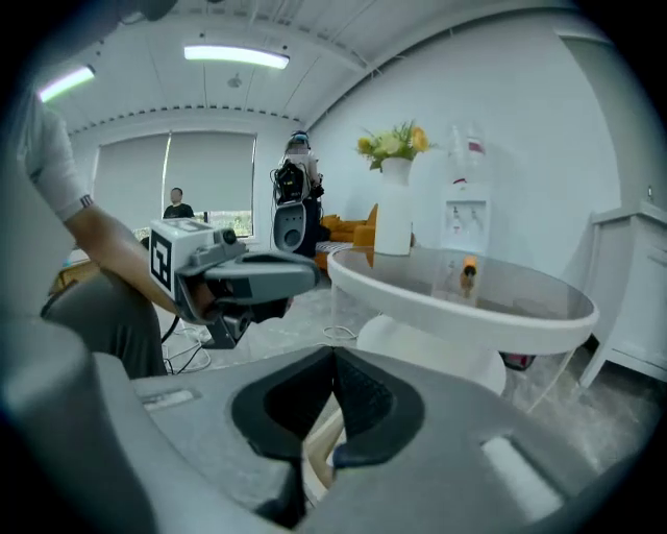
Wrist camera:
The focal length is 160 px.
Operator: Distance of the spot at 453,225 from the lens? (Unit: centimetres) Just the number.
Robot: 84.2
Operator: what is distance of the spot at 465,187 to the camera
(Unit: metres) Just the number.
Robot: 0.722
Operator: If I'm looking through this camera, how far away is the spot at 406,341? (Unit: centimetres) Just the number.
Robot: 42.6
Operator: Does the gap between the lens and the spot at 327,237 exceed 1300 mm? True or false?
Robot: True
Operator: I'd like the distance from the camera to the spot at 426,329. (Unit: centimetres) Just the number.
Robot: 11.8
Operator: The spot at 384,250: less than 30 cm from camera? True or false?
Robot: False
